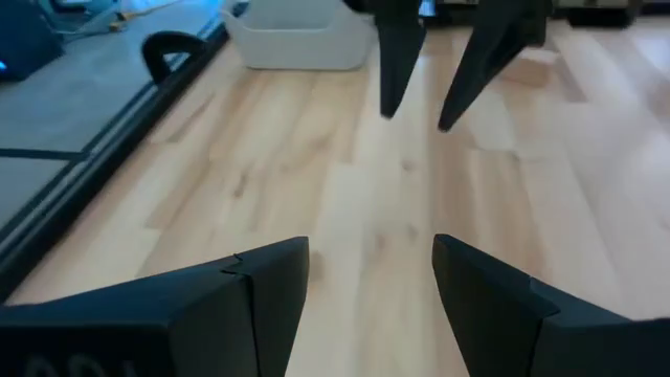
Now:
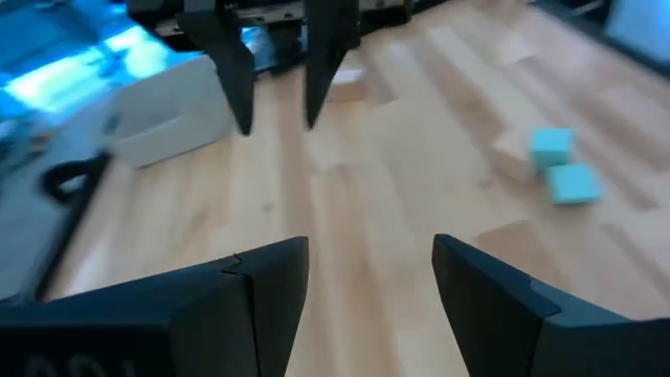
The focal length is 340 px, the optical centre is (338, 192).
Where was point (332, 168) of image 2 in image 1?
[499, 151]
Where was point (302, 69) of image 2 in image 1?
[463, 32]
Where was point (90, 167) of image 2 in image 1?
[201, 47]
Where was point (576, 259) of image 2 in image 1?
out of view
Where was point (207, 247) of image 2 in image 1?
[325, 182]
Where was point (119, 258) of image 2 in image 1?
[214, 153]
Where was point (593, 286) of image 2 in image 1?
out of view
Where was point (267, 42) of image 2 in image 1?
out of view
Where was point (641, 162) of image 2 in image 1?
out of view
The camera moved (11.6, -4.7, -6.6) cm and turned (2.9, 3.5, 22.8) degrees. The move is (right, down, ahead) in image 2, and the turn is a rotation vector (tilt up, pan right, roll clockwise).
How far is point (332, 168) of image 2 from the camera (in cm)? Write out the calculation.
Same point in image 1: (499, 151)
Lens distortion: small
Corrected for the turn = (499, 151) rotated by (-2.9, -3.5, -22.8) degrees = (450, 116)
Parallax in x = 450 − 332 = 118 px
Pixels from centre = 450 − 338 = 112 px
Depth = (focal length × move right − pixels from centre × move ahead) ÷ parallax = (340 × 11.6 − 112 × (-6.6)) ÷ 118 = (3944 − (-739.2)) ÷ 118 = 4683.2 ÷ 118 = 39.7 cm
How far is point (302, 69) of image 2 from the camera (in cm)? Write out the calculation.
Same point in image 1: (463, 32)
Lens distortion: small
Corrected for the turn = (463, 32) rotated by (-2.9, -3.5, -22.8) degrees = (373, 24)
Parallax in x = 373 − 302 = 71 px
Pixels from centre = 373 − 338 = 35 px
Depth = (focal length × move right − pixels from centre × move ahead) ÷ parallax = (340 × 11.6 − 35 × (-6.6)) ÷ 71 = (3944 − (-231)) ÷ 71 = 4175 ÷ 71 = 58.8 cm
